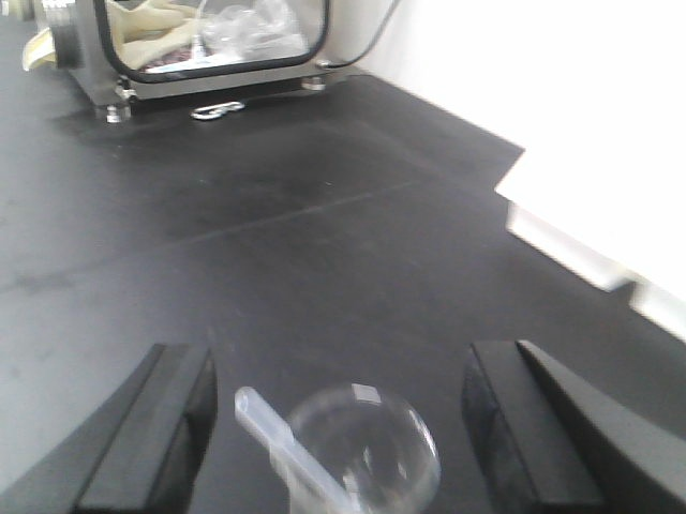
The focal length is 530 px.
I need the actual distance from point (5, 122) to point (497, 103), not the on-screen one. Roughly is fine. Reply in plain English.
I'd say 78 cm.
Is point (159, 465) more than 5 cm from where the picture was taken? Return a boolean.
true
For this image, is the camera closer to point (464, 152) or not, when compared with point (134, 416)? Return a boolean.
false
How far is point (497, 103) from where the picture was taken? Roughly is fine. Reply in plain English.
90 cm, roughly.
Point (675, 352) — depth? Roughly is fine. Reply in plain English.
Around 47 cm.
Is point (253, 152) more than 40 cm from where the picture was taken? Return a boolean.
true
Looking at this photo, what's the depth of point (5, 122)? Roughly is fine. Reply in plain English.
It's roughly 81 cm from the lens.
